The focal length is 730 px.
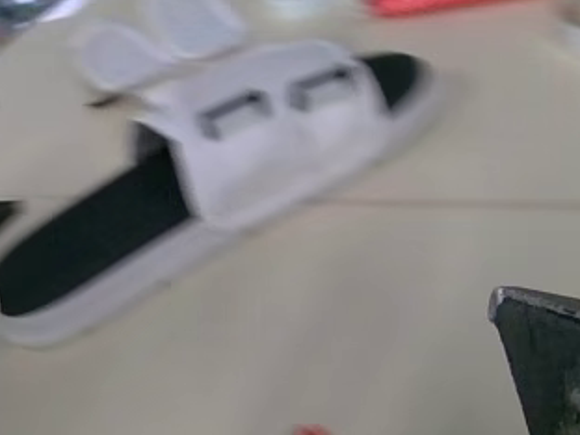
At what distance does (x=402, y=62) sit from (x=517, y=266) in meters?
0.16

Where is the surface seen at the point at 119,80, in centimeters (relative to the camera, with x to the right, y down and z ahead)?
(-9.6, -7.7, 40.5)

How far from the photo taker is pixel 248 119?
13.20 inches

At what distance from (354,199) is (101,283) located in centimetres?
12.2

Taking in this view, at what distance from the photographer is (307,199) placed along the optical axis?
35.4cm

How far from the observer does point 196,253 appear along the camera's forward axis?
0.34 m

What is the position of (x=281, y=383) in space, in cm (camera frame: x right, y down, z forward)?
(-0.3, 6.1, 26.5)

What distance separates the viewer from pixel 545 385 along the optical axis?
0.09m

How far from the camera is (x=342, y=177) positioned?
35.7cm

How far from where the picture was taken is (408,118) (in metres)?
0.37

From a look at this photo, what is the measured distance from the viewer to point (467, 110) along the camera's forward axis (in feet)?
1.24

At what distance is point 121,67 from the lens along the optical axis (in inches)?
16.29

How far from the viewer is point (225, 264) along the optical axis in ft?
1.10

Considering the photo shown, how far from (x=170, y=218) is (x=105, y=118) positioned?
0.21 m

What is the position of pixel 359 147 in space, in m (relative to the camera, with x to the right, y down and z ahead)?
(0.032, -0.032, 0.356)

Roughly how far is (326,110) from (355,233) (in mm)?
61

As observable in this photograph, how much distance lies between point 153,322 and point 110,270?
0.03m

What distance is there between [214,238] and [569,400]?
0.26m
